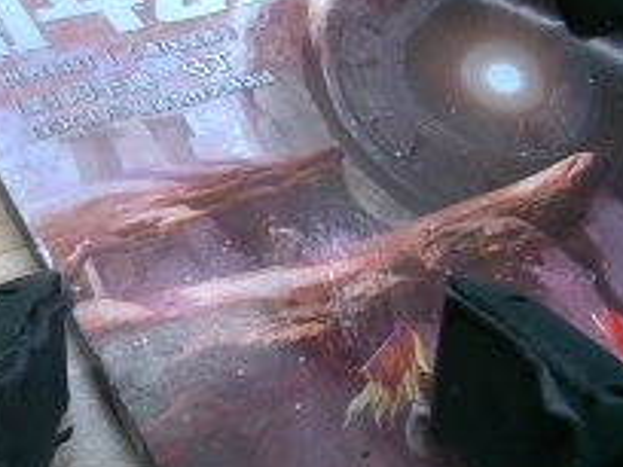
(1) Is distance camera to the spot at pixel (x=187, y=38) smaller than 210 mm? (Y/N)
Solution: Y.
(2) Would you say the spot at pixel (x=575, y=166) lies more than 64 mm from where the camera is? (Y/N)
Solution: Y.
(3) Has the spot at pixel (x=111, y=337) got more than 200 mm of space between it and the camera? (Y/N)
Solution: N.
(4) camera to the spot at pixel (x=560, y=83) distance pls
Solution: About 172 mm.
